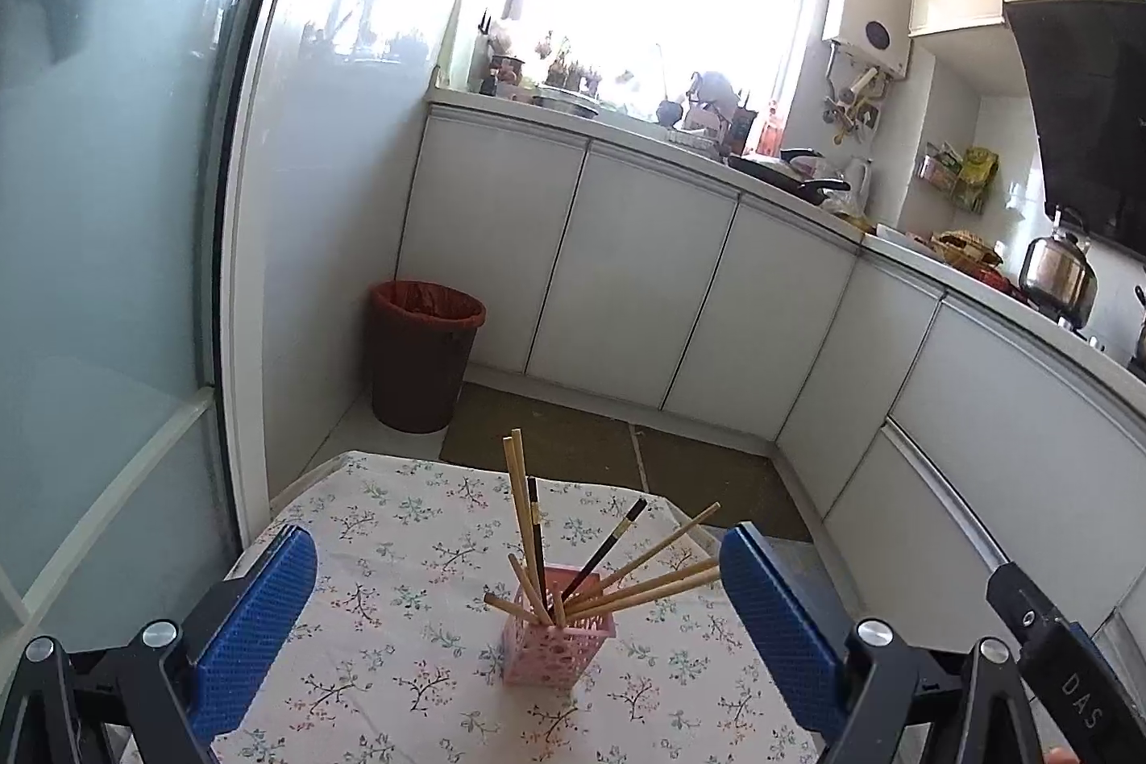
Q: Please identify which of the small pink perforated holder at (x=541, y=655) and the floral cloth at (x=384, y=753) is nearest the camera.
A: The floral cloth
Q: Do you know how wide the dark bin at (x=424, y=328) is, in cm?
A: ~22.6cm
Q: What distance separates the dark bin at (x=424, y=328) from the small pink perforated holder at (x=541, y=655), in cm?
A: ~76.1cm
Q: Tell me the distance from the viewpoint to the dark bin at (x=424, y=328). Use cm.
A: ~101.8cm
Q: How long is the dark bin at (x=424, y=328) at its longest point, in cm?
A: ~37.2cm
